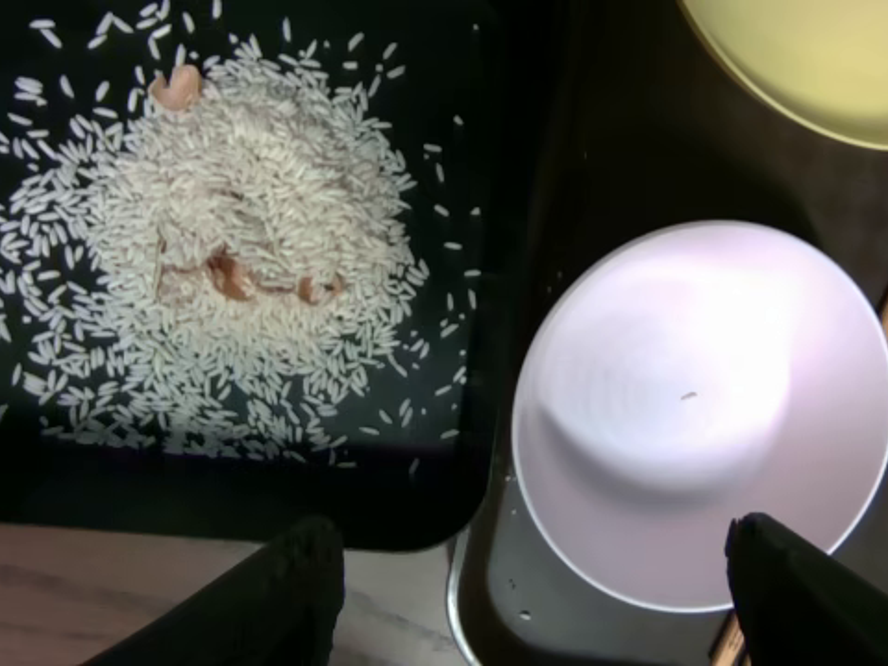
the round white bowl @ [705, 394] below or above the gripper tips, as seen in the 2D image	Above
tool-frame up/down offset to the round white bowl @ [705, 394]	Down 46 millimeters
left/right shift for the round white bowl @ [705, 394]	Right 65 millimeters
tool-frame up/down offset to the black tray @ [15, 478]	Down 49 millimeters
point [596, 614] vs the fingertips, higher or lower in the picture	Lower
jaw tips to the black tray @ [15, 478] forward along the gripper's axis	75 millimeters
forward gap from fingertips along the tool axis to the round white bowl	120 millimeters
